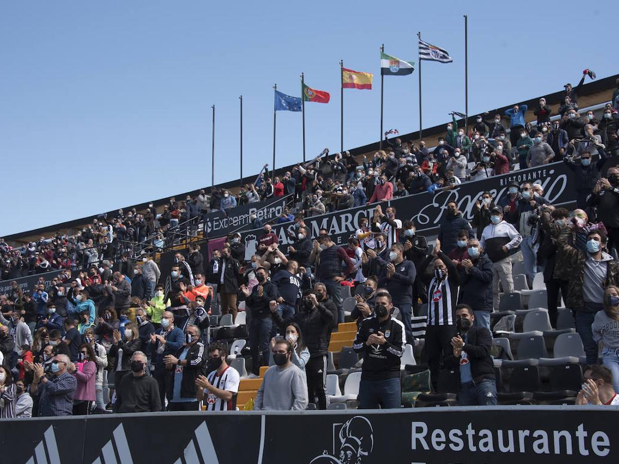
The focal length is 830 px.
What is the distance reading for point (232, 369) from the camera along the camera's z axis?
9394 mm

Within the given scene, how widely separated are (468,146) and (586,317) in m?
12.7

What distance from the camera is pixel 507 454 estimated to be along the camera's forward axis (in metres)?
5.25

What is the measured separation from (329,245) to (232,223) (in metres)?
11.3

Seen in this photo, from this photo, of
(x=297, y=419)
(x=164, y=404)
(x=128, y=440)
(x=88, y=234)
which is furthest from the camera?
(x=88, y=234)

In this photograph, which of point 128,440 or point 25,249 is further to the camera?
point 25,249

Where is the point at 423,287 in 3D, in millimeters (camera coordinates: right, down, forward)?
(1620, 784, 11829)

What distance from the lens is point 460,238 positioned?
11.1 metres

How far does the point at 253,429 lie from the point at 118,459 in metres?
1.75

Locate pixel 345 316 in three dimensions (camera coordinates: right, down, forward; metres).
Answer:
(0.61, 1.45, 14.31)

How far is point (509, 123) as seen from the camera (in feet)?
89.1

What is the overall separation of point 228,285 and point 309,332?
6.51 metres

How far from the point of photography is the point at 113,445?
799 centimetres

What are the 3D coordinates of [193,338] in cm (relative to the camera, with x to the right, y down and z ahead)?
(-149, 137, 1071)

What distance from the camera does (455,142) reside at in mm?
21943

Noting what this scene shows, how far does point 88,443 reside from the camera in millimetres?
8224

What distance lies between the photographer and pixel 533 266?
13.0 m

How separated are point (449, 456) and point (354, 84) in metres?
27.7

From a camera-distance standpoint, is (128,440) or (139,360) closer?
(128,440)

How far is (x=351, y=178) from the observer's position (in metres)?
25.1

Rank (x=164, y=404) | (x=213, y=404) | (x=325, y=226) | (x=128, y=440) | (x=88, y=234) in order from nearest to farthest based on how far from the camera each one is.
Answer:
(x=128, y=440), (x=213, y=404), (x=164, y=404), (x=325, y=226), (x=88, y=234)

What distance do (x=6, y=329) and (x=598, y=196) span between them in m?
11.7

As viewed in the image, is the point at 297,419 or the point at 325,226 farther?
the point at 325,226
